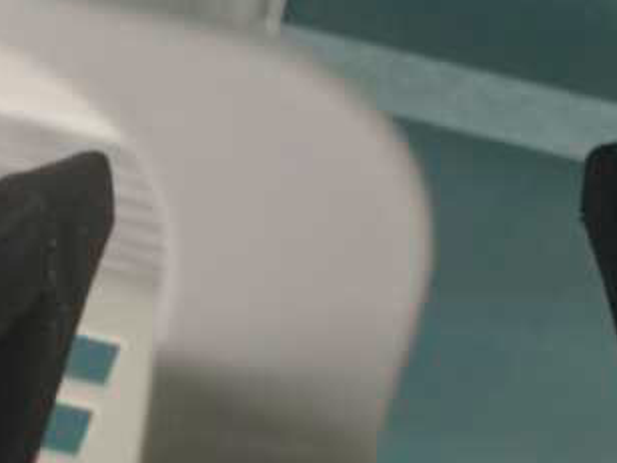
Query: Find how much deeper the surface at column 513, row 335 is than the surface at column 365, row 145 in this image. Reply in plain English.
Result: I'd say 159 mm.
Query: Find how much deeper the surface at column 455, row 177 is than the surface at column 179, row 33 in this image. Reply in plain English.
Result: I'd say 144 mm.
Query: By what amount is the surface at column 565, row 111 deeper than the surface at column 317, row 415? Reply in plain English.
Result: Something like 118 mm.
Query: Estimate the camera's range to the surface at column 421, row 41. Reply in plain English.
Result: Somewhere near 207 mm.
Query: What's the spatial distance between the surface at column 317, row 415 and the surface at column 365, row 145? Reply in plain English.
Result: About 23 mm, straight-line.
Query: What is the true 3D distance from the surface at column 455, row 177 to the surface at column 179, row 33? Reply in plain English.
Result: They're about 148 mm apart.
